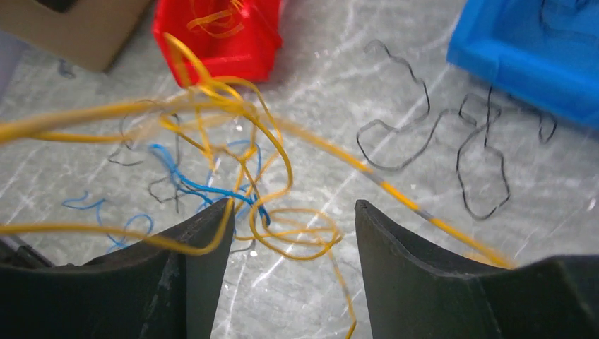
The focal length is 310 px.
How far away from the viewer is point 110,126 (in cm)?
43.5

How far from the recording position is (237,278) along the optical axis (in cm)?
31.7

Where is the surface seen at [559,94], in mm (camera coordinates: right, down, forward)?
(182, -52, 217)

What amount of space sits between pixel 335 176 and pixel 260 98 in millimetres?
129

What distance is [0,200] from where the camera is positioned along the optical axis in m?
0.487

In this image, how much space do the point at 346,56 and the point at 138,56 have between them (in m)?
0.316

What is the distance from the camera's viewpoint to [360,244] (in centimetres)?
13.3

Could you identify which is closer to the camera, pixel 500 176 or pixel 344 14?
pixel 500 176

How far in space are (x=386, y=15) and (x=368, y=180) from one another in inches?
7.06

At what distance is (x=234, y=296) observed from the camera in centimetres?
31.3

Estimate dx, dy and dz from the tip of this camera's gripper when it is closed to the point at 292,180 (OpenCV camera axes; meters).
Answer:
(-0.008, -0.006, 0.166)

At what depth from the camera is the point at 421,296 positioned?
0.209ft

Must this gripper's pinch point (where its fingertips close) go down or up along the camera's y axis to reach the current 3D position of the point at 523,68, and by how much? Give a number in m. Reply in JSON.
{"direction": "up", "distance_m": 0.090}

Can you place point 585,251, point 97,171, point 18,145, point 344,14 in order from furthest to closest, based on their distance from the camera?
point 18,145, point 97,171, point 344,14, point 585,251

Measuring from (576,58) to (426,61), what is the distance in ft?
0.384

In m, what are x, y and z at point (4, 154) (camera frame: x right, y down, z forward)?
(-0.507, -0.023, 0.511)

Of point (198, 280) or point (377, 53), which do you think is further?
point (377, 53)

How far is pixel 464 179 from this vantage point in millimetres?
265

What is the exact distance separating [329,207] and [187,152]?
7.62 inches

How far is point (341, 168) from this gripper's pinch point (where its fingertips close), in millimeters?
162

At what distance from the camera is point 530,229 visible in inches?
9.48

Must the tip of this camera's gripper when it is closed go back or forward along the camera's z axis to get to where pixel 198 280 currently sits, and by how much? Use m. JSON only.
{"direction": "back", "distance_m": 0.049}

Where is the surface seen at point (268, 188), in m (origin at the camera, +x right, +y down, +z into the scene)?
(-0.039, 0.022, 0.327)

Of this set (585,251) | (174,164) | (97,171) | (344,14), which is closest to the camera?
(585,251)

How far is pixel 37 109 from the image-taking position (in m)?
0.508

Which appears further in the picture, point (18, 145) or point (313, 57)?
point (18, 145)

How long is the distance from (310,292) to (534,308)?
27.2 centimetres
